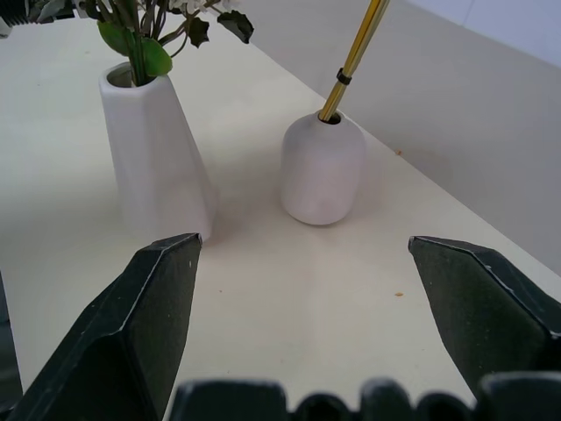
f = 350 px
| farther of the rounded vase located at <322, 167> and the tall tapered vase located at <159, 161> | rounded vase |
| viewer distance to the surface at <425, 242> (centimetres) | 9.4 |
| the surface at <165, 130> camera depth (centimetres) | 22.4 |
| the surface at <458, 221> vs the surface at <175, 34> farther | surface at <458, 221> |
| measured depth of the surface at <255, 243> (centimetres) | 30.4 |
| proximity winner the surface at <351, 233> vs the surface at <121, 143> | surface at <121, 143> |
